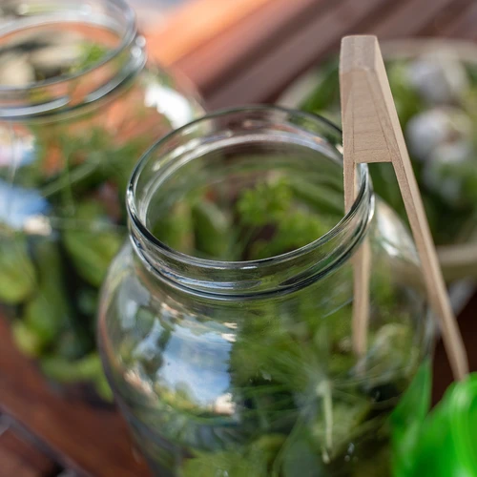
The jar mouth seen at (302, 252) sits 41.5 cm from the camera.
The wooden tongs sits 39.6 cm from the camera.
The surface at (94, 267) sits 56.5 cm from the camera.
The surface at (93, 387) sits 61.1 cm from the camera.
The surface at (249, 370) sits 45.5 cm from the camera.
